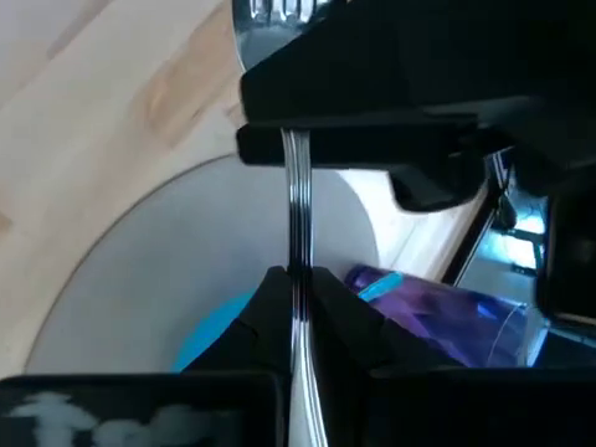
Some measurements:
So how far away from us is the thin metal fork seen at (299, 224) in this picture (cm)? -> About 10.4 cm from the camera.
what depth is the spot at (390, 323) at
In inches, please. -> 3.0 in, roughly.
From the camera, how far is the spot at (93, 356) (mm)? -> I'd say 252 mm.
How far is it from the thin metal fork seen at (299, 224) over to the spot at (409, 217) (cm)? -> It comes to 42.0 cm.
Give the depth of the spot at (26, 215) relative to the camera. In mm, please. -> Close to 207 mm.
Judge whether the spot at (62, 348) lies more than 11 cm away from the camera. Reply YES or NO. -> YES
